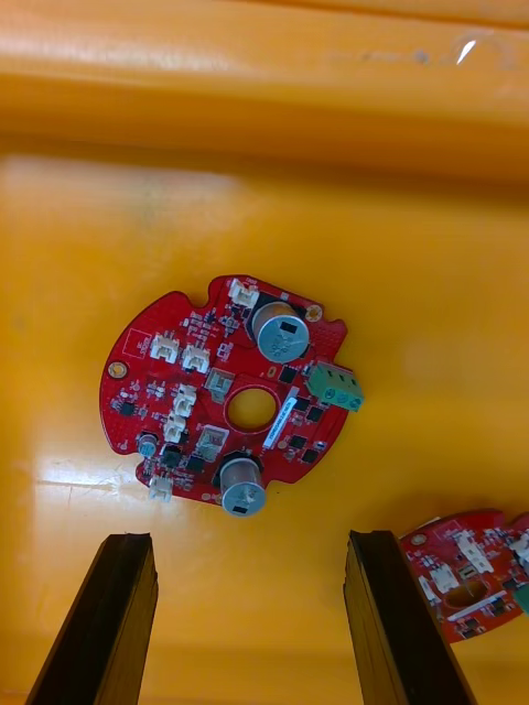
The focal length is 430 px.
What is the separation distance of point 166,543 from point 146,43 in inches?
7.23

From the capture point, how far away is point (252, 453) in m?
0.17

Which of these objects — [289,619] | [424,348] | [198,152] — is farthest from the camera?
[289,619]

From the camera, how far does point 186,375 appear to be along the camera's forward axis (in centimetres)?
15.0

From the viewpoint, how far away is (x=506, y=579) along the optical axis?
188mm

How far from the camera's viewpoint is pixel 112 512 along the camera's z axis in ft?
0.61

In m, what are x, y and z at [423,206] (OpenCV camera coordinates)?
(0.057, -0.045, 0.144)

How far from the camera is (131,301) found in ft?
0.51

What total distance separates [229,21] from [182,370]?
0.10 m

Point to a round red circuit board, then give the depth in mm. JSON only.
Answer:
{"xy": [231, 397], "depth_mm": 157}

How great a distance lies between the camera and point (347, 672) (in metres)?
0.22

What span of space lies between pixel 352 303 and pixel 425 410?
0.05m

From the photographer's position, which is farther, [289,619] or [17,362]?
[289,619]

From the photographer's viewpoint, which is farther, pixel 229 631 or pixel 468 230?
pixel 229 631

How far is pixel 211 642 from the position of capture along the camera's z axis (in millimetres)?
211

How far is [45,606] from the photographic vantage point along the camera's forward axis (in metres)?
0.20

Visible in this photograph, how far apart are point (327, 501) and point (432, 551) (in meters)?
0.05

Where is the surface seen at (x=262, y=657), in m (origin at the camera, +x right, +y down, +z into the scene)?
(0.004, 0.158, 0.214)
